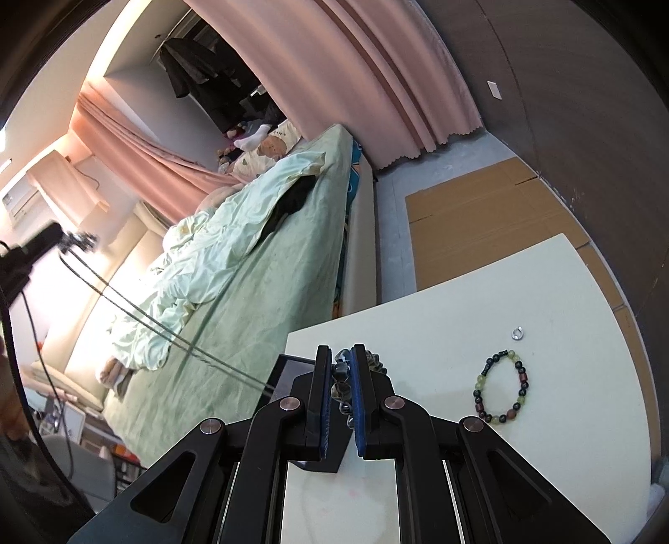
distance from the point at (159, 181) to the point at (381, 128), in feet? Around 6.1 feet.
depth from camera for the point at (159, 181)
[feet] Around 5.6 feet.
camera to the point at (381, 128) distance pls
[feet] Around 4.3 feet.
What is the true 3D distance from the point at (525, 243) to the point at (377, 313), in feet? Around 2.4 feet.
